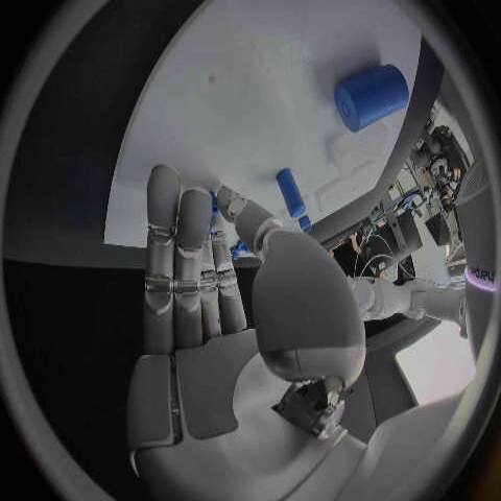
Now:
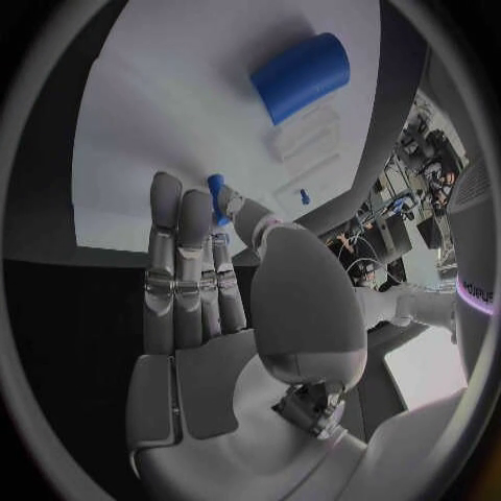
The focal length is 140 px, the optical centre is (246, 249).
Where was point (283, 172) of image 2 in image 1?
[329, 173]
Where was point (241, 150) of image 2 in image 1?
[305, 149]
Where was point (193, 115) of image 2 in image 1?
[279, 105]
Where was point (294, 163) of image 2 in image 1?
[340, 165]
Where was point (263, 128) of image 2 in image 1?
[327, 131]
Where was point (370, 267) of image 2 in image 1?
[382, 265]
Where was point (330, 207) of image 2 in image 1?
[353, 206]
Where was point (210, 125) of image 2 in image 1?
[290, 120]
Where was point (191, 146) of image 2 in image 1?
[267, 137]
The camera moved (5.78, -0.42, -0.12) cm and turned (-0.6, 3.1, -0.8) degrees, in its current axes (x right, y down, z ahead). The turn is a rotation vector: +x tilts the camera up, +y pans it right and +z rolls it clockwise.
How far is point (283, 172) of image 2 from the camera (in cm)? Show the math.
In image 1: (329, 173)
Lens distortion: too large to triangulate
Estimated depth ≈ 16.7 cm
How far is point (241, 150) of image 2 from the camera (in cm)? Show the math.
In image 1: (305, 149)
Lens distortion: too large to triangulate
Estimated depth ≈ 12.0 cm
